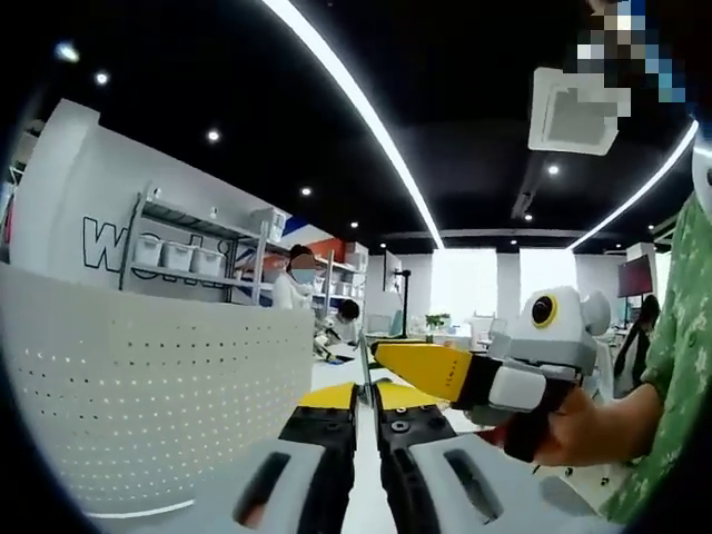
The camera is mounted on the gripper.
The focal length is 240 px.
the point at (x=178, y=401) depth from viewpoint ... 22.0 centimeters
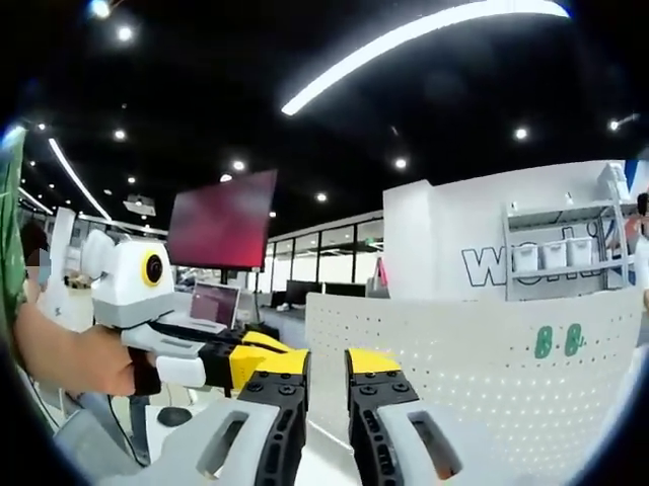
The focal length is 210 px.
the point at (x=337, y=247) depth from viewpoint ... 460.7 centimeters
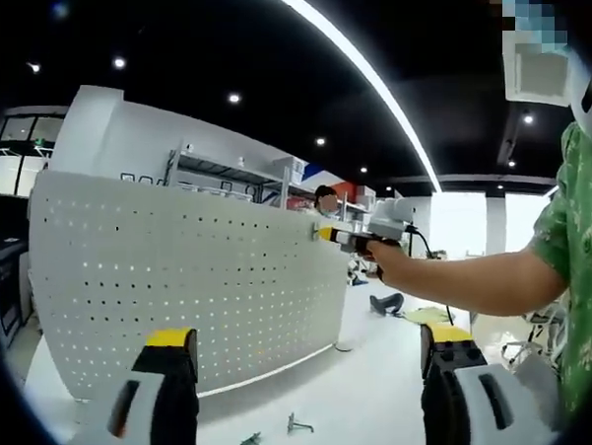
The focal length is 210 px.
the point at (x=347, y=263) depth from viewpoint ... 57.2 centimeters
